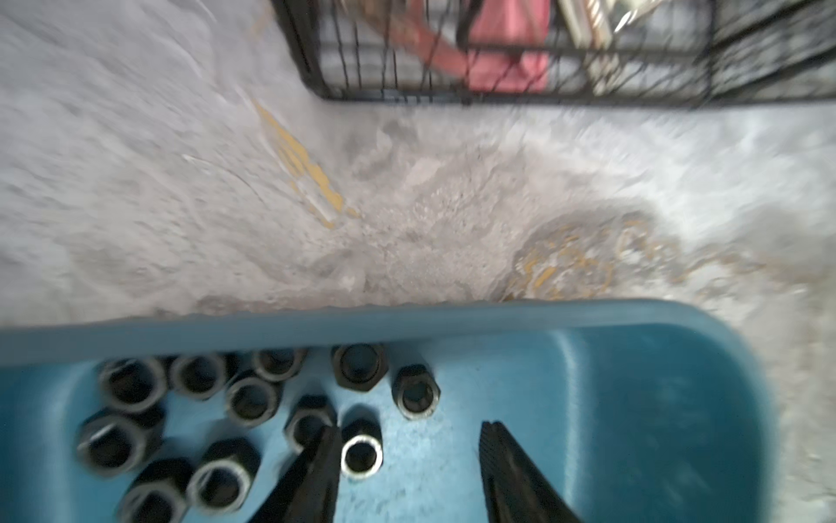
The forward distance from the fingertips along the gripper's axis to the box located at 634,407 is 1.3 cm.
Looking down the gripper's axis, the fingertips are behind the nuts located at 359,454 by 1.1 cm.
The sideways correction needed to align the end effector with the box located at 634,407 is 8.4 cm right.
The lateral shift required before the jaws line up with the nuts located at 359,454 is 2.1 cm left.
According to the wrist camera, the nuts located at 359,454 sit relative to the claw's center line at 2.9 cm down.
